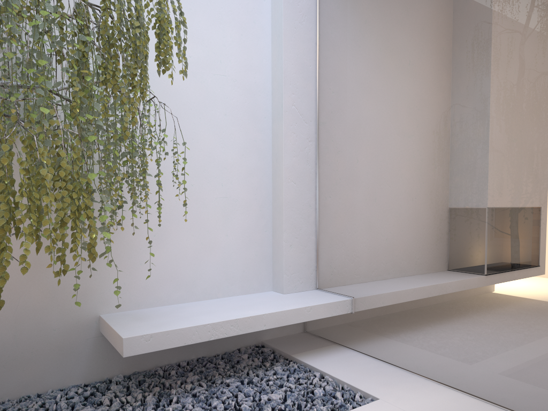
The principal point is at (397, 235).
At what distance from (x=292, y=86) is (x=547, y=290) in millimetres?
2439

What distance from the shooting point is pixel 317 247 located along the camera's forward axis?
11.9 feet

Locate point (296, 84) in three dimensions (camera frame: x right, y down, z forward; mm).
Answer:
(-815, -1153, 3434)

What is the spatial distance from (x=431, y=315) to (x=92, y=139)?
6.19 ft

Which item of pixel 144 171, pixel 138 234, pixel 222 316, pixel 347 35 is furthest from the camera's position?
pixel 347 35

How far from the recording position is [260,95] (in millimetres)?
3440

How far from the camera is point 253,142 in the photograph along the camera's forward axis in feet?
11.2

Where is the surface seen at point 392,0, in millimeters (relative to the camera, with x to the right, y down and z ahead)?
(-80, -1496, 2864)

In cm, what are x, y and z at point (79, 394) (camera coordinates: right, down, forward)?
(-186, 93, 263)

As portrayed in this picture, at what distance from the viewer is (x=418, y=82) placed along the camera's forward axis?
8.90 feet

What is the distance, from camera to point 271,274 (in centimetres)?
358

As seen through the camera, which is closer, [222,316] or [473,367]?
[473,367]

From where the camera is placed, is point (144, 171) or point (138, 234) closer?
point (144, 171)

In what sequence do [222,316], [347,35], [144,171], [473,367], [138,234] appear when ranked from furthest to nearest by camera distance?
[347,35], [138,234], [222,316], [473,367], [144,171]

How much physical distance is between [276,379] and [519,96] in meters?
2.19

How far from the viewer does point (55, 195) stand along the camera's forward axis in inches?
55.7

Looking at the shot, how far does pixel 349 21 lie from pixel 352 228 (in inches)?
58.3

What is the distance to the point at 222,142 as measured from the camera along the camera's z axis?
327 cm

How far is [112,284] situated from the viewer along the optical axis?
9.37 ft

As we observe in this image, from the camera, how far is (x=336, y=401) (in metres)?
2.50

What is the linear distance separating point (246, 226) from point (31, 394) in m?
1.59

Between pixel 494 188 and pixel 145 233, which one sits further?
pixel 145 233

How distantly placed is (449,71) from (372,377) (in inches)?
73.3
